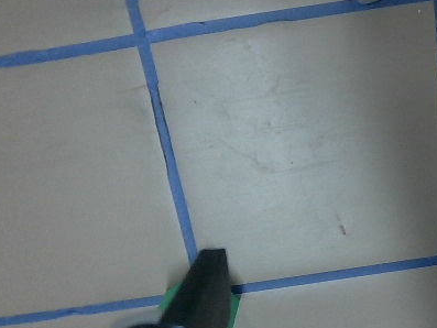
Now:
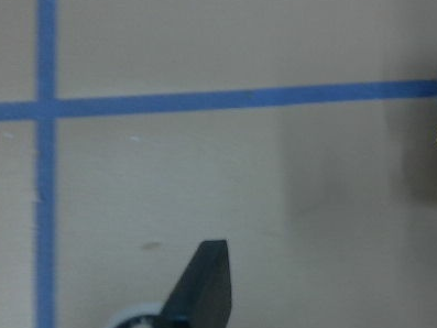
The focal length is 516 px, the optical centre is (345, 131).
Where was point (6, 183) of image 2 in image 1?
[423, 41]
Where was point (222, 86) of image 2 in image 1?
out of view
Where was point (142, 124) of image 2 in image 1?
out of view
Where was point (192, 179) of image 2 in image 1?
out of view
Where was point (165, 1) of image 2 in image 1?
out of view
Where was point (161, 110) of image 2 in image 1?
out of view
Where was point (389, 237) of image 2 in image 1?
out of view
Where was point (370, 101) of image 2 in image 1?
out of view
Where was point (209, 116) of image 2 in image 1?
out of view
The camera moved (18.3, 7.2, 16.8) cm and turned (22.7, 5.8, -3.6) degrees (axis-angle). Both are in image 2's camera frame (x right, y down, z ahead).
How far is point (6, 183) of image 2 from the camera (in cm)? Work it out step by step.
Same point in image 1: (423, 41)
Lens distortion: small
Corrected for the turn = (423, 41) rotated by (-22.7, -5.8, 3.6) degrees = (369, 252)
Disparity in x = 369 − 6 = 363 px
Pixels from centre = 369 − 345 = 24 px
Depth = (focal length × move right − pixels from centre × move ahead) ÷ disparity = (516 × 18.3 − 24 × 16.8) ÷ 363 = (9442.8 − 403.2) ÷ 363 = 9039.6 ÷ 363 = 24.9 cm
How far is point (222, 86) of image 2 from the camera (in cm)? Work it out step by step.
Same point in image 1: out of view, so can't triangulate
Depth by eye ≈ 26.6 cm
